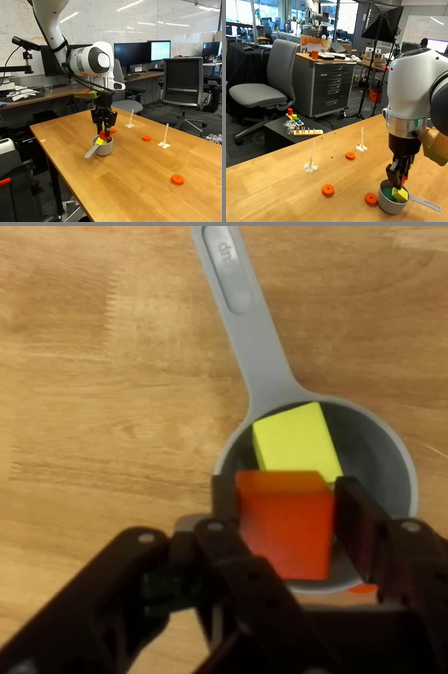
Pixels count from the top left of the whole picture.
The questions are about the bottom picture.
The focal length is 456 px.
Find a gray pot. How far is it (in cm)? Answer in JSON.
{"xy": [376, 456], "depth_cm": 22.5}
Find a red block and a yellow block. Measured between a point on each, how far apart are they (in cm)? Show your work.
Red block: pixel (288, 537), depth ≈ 16.0 cm
Yellow block: pixel (298, 440), depth ≈ 18.9 cm
Gap in the image plane ≈ 3.6 cm
Depth gap = 18.9 − 16.0 = 2.9 cm
Straight-line distance = √(gap in the image plane² + depth gap²) = √(3.6² + 2.9²) = 4.6 cm
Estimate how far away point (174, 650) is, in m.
0.28
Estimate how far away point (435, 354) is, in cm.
23.5
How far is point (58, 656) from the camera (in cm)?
8.1
